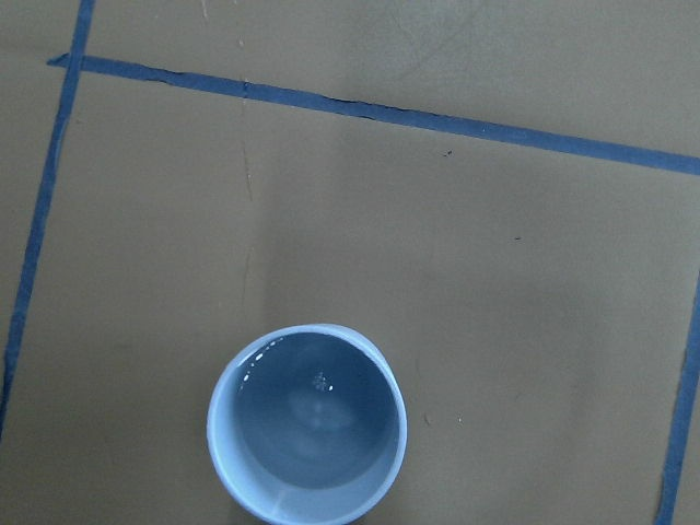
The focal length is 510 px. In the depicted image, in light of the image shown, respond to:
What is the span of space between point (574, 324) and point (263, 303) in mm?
183

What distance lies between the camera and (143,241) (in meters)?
0.311

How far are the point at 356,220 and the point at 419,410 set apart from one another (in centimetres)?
11.8

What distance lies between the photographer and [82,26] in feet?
1.045

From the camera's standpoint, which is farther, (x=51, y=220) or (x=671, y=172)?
(x=51, y=220)

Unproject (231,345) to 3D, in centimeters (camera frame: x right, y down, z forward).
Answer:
(-7.2, 5.1, 30.5)

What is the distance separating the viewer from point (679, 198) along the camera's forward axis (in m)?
0.291

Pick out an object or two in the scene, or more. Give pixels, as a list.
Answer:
- water (311,422)

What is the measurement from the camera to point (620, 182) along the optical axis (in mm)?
293

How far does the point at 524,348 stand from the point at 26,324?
0.303 meters

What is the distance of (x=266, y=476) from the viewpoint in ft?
0.728

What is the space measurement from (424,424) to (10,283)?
0.270m

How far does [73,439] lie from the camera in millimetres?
310

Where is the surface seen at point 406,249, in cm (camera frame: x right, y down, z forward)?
(3.3, -0.6, 30.0)

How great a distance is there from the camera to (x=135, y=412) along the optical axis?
1.009ft

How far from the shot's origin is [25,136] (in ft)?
1.044

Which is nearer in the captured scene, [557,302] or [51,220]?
[557,302]
